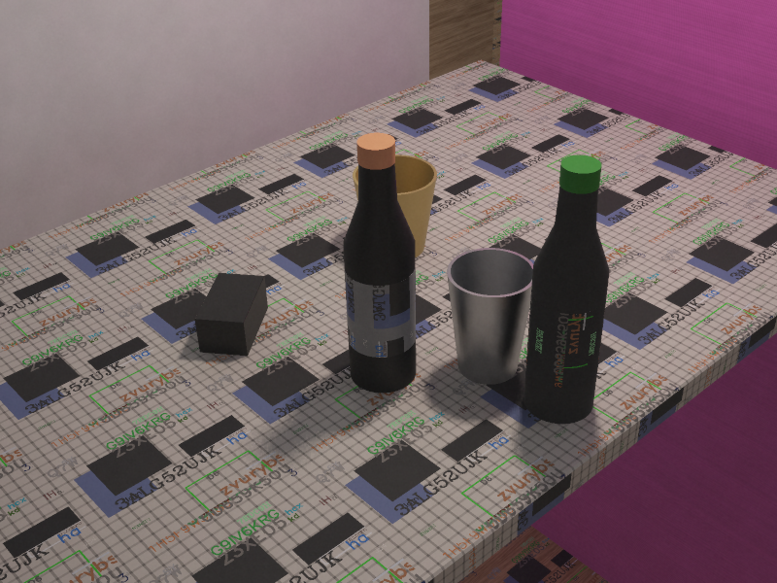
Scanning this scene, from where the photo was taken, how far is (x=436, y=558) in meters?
0.752

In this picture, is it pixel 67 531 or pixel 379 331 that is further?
pixel 379 331

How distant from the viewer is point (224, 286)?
98.0cm

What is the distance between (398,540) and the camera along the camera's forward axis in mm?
766

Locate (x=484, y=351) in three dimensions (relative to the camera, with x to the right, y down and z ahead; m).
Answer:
(0.083, 0.052, 0.886)

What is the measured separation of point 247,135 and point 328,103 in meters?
0.149

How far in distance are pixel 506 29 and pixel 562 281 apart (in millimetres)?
847

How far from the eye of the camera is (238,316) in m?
0.939

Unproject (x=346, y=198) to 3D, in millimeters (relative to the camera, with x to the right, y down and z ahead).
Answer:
(-49, -108, 1193)

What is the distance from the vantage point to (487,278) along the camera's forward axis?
36.15 inches

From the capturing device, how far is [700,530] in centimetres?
166.3

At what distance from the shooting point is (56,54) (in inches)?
47.25

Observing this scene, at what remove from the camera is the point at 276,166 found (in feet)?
4.142

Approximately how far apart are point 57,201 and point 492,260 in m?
0.635

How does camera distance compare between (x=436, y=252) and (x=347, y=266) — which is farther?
(x=436, y=252)

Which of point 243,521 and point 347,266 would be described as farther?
point 347,266

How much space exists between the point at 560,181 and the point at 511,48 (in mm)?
837
